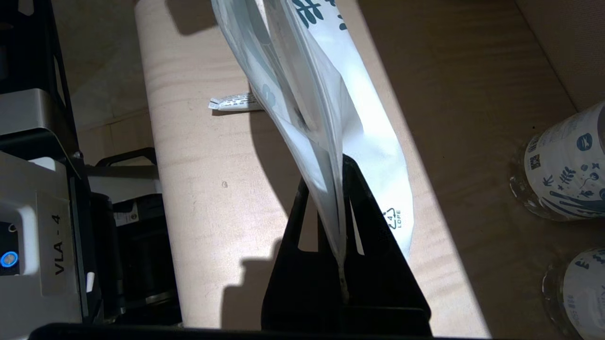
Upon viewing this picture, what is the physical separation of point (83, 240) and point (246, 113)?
26.2cm

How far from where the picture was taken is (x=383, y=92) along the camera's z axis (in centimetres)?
26.0

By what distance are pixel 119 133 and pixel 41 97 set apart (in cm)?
78.6

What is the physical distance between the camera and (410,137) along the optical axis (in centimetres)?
25.0

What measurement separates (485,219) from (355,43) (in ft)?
0.601

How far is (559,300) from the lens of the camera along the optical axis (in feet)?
0.667

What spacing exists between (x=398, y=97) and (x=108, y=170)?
767 millimetres

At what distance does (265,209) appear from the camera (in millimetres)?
230

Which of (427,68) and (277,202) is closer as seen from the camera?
(277,202)

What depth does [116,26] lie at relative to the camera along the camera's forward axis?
1188 millimetres

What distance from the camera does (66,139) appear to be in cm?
36.2

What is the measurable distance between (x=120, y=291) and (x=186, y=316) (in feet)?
0.922

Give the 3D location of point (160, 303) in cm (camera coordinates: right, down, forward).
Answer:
(-34.7, 31.9, 72.6)

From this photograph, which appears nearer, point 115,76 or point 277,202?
point 277,202

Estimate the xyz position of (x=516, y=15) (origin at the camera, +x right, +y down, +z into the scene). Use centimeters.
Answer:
(20.2, -14.8, 28.9)

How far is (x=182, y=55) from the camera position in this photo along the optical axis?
264mm

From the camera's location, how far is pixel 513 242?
0.752 feet

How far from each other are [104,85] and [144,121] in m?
0.226

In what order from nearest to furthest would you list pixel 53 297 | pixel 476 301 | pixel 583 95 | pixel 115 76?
pixel 476 301 → pixel 583 95 → pixel 53 297 → pixel 115 76

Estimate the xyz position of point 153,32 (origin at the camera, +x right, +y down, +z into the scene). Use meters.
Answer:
(-0.137, -0.125, 0.273)

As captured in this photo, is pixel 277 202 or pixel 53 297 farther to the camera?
pixel 53 297

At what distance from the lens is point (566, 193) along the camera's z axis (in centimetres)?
19.3

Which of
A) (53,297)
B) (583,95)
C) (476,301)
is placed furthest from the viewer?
(53,297)
